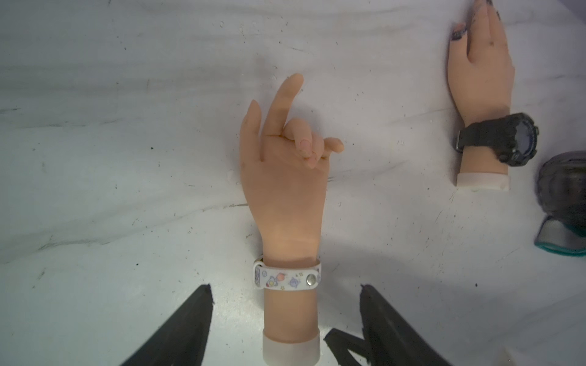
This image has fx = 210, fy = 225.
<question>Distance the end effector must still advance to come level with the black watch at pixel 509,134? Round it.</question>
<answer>approx. 6 in</answer>
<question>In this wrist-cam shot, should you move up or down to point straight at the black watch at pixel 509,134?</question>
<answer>up</answer>
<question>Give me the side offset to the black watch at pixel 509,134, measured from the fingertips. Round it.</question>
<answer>right: 9 in</answer>
